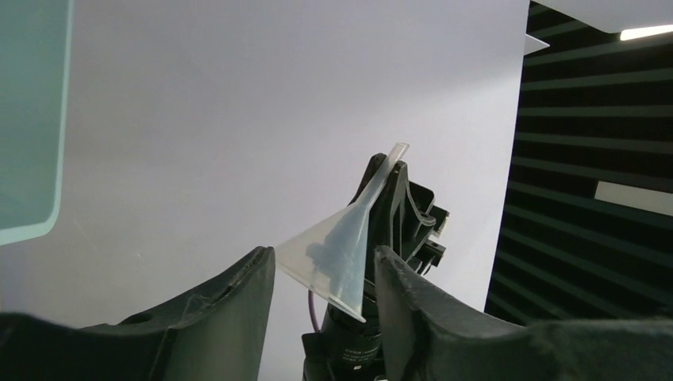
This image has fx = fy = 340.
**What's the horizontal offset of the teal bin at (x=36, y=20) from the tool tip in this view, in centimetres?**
Estimate: 27 centimetres to the left.

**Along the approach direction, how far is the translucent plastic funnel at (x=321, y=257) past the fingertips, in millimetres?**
Approximately 9 millimetres.

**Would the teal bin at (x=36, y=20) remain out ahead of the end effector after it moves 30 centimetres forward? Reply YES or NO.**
NO

